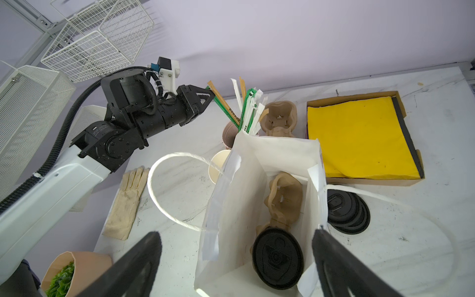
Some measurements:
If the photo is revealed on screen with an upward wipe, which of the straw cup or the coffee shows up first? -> The coffee
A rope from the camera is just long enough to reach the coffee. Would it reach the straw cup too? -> No
